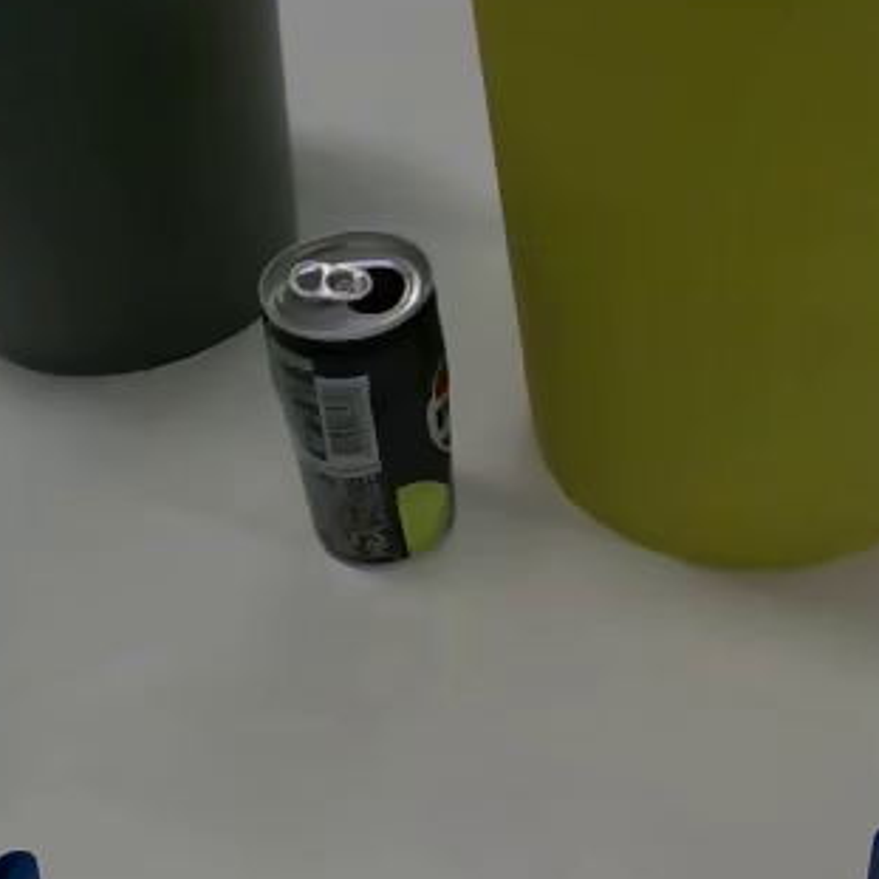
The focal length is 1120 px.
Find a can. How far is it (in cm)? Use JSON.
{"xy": [354, 346], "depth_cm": 31.5}
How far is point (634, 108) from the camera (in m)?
0.255
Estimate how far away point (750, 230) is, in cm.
26.8
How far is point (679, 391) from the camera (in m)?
0.321
